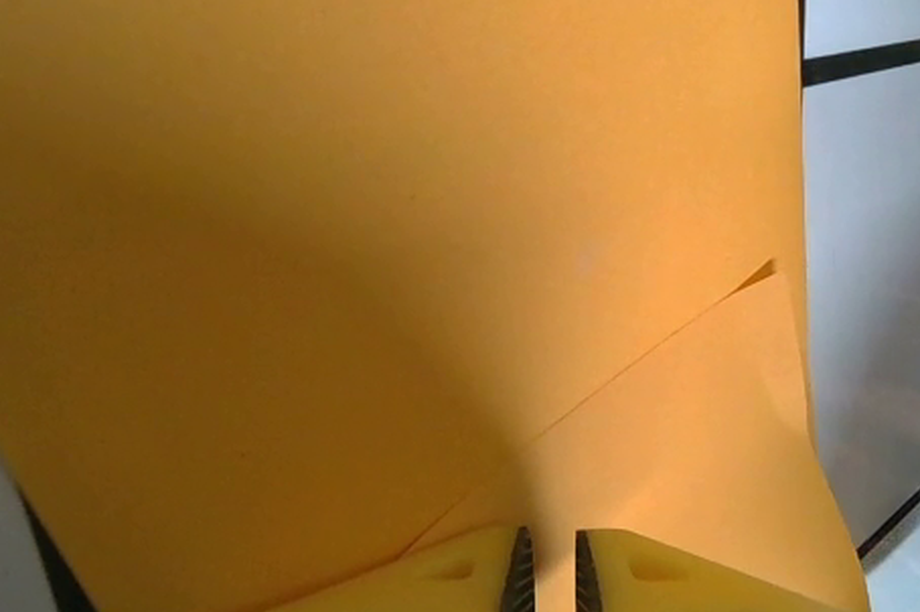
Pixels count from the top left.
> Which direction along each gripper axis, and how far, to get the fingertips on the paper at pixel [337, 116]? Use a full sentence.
The move that takes the tool tip to the paper at pixel [337, 116], in its own frame, is 1.9 centimeters left, 5.4 centimeters up and 0.1 centimeters back.
